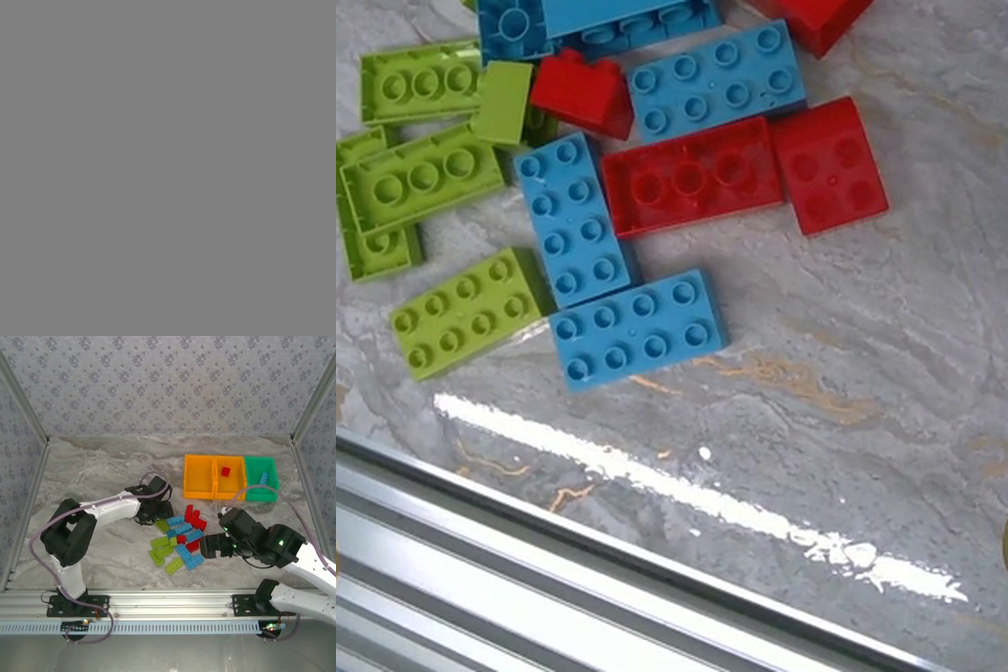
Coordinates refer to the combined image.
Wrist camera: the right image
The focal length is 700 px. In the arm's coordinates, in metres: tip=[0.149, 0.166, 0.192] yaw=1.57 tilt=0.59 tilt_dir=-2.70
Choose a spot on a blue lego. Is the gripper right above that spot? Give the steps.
Blue lego: pixel (641, 326)
Where the gripper would land: (796, 388)
Offset right in the picture ≈ -0.055 m
Offset up in the picture ≈ 0.025 m
Picture right, in the arm's axes = (cos(yaw), sin(yaw)) = (cos(1.57), sin(1.57)) = (0.001, 1.000)
Picture up, in the arm's axes = (-sin(yaw), cos(yaw)) = (-1.000, 0.001)
Move = offset right * picture right + offset up * picture up = -0.055 * (0.001, 1.000) + 0.025 * (-1.000, 0.001) = (-0.025, -0.055) m
Goal = tip + move = (0.149, 0.166) + (-0.025, -0.055) = (0.124, 0.111) m
Distance to move = sqrt((-0.025)^2 + (-0.055)^2) = 0.060 m
Lined up (within 0.02 m)? 0.060 >= 0.02, so no
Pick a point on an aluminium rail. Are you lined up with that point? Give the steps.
Aluminium rail: pixel (445, 546)
Where the gripper would land: (796, 388)
Offset right in the picture ≈ -0.155 m
Offset up in the picture ≈ -0.070 m
Picture right, in the arm's axes = (cos(yaw), sin(yaw)) = (cos(1.57), sin(1.57)) = (0.001, 1.000)
Picture up, in the arm's axes = (-sin(yaw), cos(yaw)) = (-1.000, 0.001)
Move = offset right * picture right + offset up * picture up = -0.155 * (0.001, 1.000) + (-0.070) * (-1.000, 0.001) = (0.070, -0.155) m
Goal = tip + move = (0.149, 0.166) + (0.070, -0.155) = (0.219, 0.011) m
Distance to move = sqrt(0.070^2 + (-0.155)^2) = 0.170 m
Lined up (within 0.02 m)? 0.170 >= 0.02, so no
